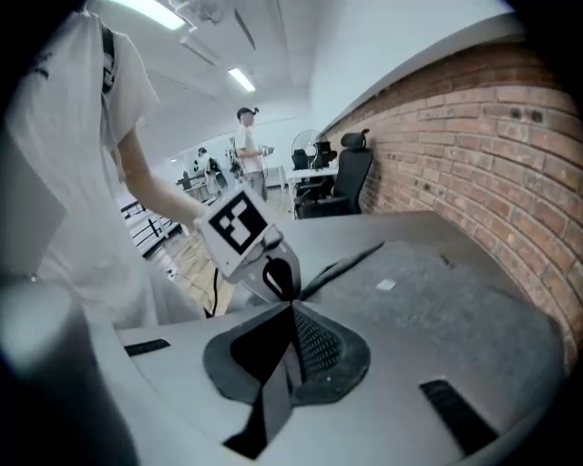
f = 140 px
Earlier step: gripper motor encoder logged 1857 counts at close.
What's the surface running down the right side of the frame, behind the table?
A brick wall
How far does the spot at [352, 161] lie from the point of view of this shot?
Roughly 1078 mm.
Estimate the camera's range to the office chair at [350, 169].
Roughly 1104 mm.
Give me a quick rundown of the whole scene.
A gripper's view over a grey table with a dark grey cloth on it, while someone in a white T-shirt on the left holds a device with a black-and-white square marker. Behind them is a bright room with ceiling lights, a black office chair, a fan and other people. A brick wall runs along the right.
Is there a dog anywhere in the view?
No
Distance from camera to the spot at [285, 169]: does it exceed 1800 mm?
Yes
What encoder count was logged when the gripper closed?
1857 counts
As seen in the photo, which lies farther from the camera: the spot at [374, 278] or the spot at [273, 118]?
Looks like the spot at [273, 118].
